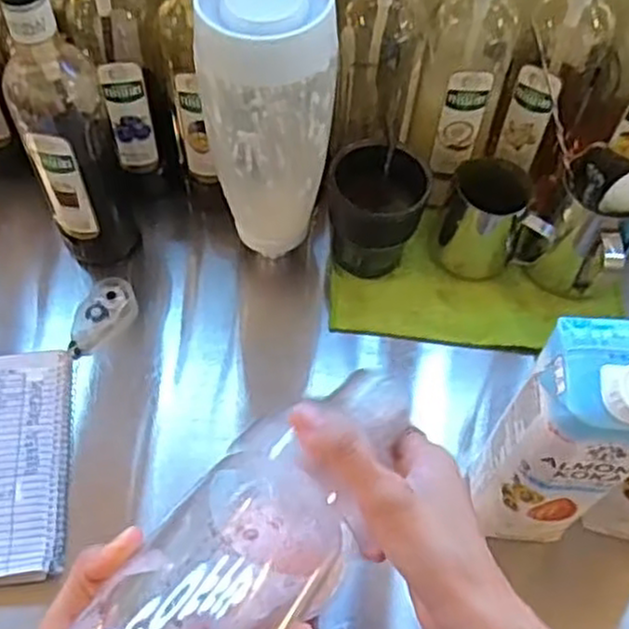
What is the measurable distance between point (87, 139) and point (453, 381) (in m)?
0.87

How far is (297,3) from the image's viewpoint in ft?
1.68

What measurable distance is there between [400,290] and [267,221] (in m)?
0.15

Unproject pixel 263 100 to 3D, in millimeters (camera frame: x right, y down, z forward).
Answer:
(-35, -146, 520)

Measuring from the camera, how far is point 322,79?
0.53 meters

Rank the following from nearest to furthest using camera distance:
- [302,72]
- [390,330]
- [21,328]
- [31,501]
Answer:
[302,72] → [31,501] → [390,330] → [21,328]

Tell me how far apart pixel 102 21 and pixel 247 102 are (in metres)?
0.18

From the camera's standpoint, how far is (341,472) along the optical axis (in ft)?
1.15

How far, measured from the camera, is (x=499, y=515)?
536mm

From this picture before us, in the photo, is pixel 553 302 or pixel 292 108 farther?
pixel 553 302

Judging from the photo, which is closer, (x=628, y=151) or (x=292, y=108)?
(x=292, y=108)

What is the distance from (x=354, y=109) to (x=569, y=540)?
41.5 cm

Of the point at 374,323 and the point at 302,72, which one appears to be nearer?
the point at 302,72

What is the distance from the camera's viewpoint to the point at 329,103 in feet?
1.81

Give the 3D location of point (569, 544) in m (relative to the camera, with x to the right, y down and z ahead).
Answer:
(0.208, 0.188, 0.605)

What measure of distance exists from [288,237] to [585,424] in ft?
1.17

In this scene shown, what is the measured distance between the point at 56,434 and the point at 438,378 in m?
0.83

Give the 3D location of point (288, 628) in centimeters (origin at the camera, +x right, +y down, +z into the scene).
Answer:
(-1.2, 15.0, 34.6)

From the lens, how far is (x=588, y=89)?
27.25 inches

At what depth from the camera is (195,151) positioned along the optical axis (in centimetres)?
69.8

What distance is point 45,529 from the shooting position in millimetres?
565

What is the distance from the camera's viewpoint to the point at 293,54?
51.2 centimetres

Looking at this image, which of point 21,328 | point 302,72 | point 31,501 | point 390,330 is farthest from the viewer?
point 21,328
